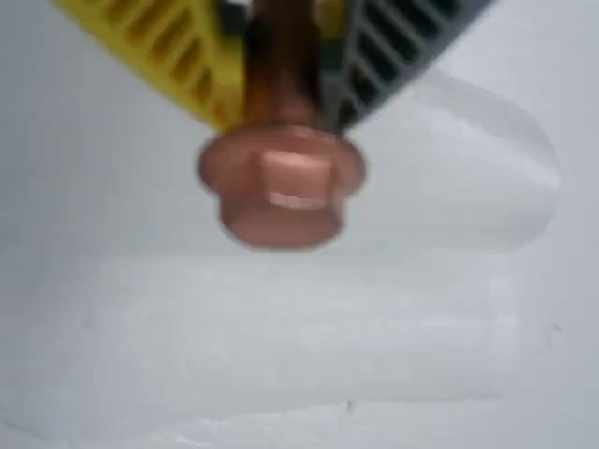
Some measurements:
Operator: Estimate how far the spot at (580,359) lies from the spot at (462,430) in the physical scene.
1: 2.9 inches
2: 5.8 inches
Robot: 1
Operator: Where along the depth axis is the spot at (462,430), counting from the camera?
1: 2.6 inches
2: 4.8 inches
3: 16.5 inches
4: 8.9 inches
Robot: 4
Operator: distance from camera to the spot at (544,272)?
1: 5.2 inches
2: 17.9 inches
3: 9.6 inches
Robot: 3
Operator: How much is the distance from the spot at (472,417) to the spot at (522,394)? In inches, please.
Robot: 1.2 inches.
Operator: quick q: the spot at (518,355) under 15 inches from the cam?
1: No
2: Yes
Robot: 2
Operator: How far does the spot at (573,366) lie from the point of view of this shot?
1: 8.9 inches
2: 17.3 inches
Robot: 1
